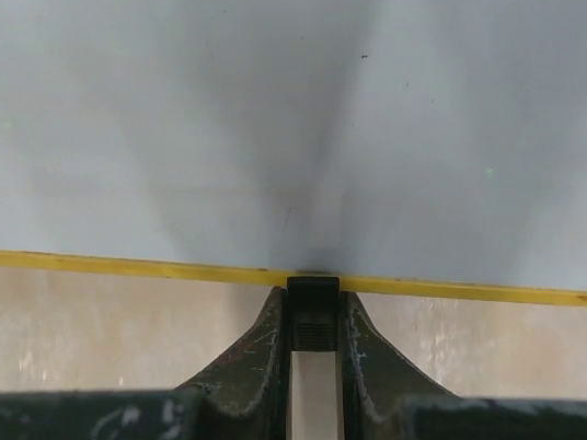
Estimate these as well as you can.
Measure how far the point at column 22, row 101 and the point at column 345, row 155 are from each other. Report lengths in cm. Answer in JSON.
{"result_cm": 7.0}
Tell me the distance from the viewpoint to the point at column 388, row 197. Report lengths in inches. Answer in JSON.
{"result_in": 4.5}
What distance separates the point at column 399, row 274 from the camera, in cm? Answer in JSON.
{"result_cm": 13.6}
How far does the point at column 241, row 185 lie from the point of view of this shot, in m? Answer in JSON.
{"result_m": 0.116}
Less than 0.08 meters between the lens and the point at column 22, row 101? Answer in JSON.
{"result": false}
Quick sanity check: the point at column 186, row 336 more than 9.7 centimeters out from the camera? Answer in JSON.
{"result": true}
